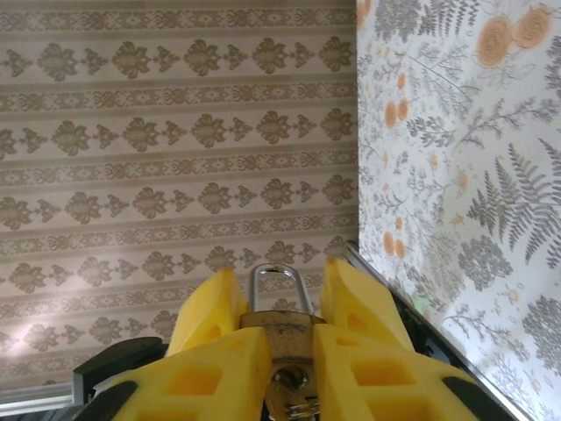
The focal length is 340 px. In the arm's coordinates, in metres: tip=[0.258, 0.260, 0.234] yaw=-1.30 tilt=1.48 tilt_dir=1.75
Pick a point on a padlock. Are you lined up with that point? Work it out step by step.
Padlock: pixel (280, 338)
Going straight down, the gripper lands at: (287, 340)
Error right in the picture ≈ -0.002 m
Error up in the picture ≈ 0.000 m
Picture right, in the arm's axes = (cos(yaw), sin(yaw)) = (cos(-1.30), sin(-1.30)) = (0.267, -0.964)
Picture up, in the arm's axes = (-sin(yaw), cos(yaw)) = (0.964, 0.267)
Move = error right × picture right + error up × picture up = -0.002 × (0.267, -0.964) + 0.000 × (0.964, 0.267) = (-0.001, 0.002) m
Target = tip + move = (0.258, 0.260) + (-0.001, 0.002) = (0.257, 0.262) m
Length of the move = √((-0.001)² + 0.002²) = 0.002 m
Lined up (within 0.02 m)? 0.002 < 0.02, so yes
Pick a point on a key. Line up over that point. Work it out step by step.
Key: pixel (298, 405)
Going straight down, the gripper lands at: (287, 340)
Error right in the picture ≈ 0.005 m
Error up in the picture ≈ -0.018 m
Picture right, in the arm's axes = (cos(yaw), sin(yaw)) = (cos(-1.30), sin(-1.30)) = (0.267, -0.964)
Picture up, in the arm's axes = (-sin(yaw), cos(yaw)) = (0.964, 0.267)
Move = error right × picture right + error up × picture up = 0.005 × (0.267, -0.964) + (-0.018) × (0.964, 0.267) = (-0.016, -0.010) m
Target = tip + move = (0.258, 0.260) + (-0.016, -0.010) = (0.242, 0.250) m
Length of the move = √((-0.016)² + (-0.010)²) = 0.019 m
Lined up before moving (within 0.02 m)? 0.019 < 0.02, so yes
